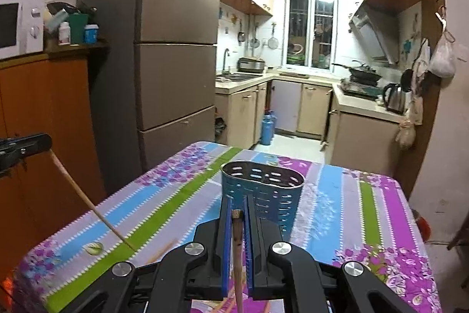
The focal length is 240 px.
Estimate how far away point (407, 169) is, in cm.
124.5
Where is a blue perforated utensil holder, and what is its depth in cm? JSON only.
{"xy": [261, 193], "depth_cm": 39.5}
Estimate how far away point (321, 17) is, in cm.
298.1
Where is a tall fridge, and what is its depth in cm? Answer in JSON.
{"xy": [168, 32], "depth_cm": 87.3}
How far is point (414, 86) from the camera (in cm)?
108.4
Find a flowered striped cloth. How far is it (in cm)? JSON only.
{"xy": [351, 216], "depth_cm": 50.6}
